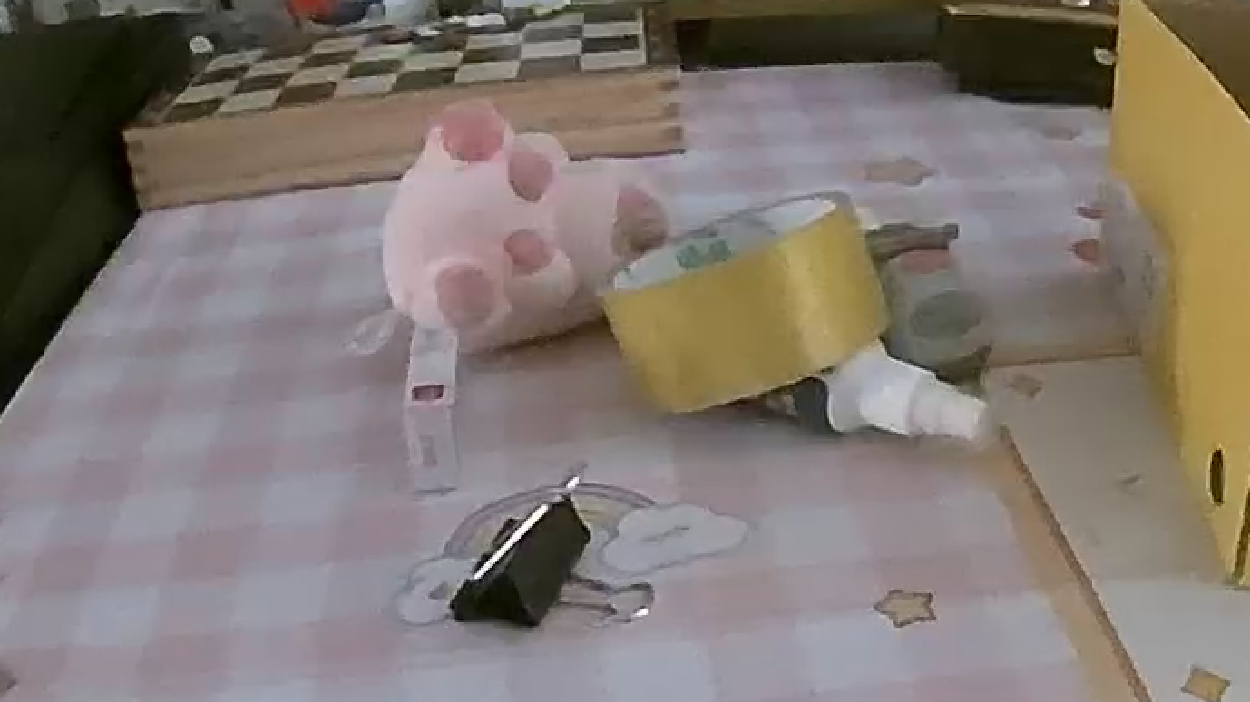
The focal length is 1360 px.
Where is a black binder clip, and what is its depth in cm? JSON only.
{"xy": [528, 565], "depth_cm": 36.8}
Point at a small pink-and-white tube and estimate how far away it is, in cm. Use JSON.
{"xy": [430, 418], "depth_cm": 41.6}
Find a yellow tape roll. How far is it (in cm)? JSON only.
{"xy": [744, 329], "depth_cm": 40.9}
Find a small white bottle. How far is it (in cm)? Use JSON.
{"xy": [908, 412], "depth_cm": 41.2}
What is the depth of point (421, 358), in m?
0.44
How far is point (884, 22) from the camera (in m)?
0.79
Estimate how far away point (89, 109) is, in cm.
65.8
